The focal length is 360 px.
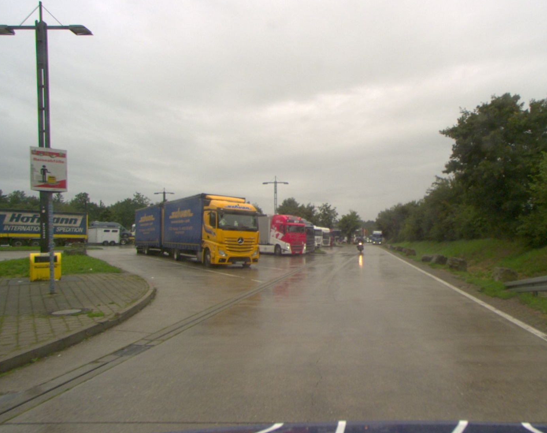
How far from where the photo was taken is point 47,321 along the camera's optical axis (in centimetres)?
764

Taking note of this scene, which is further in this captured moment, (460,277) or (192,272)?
(192,272)

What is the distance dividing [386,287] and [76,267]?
47.2 ft

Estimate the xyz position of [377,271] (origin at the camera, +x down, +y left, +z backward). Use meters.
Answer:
(2.73, -5.25, -17.02)

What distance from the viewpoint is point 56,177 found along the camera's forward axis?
9.76 meters

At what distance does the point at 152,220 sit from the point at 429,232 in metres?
27.1

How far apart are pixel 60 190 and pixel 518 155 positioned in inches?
737

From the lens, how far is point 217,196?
21.4 metres

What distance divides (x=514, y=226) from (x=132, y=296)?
1858cm

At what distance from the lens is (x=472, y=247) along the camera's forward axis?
21950 millimetres

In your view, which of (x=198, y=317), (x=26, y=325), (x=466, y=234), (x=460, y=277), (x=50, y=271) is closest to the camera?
(x=26, y=325)

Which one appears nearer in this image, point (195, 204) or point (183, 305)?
point (183, 305)

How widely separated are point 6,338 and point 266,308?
475cm

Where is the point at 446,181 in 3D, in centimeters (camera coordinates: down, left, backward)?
(-332, -1657, -3184)

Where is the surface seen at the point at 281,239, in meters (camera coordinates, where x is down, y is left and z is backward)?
(2.24, -1.08, -34.22)

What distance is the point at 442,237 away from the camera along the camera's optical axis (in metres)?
31.8

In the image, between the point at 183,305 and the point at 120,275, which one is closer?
the point at 183,305

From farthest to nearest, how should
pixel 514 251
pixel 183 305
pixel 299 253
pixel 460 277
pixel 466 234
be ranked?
pixel 299 253 → pixel 466 234 → pixel 514 251 → pixel 460 277 → pixel 183 305

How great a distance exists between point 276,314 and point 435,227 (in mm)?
30359

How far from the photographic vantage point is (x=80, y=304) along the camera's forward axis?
9316 mm

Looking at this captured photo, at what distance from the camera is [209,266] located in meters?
20.0

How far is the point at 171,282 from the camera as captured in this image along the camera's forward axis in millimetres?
14320

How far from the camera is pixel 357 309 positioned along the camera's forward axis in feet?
26.5
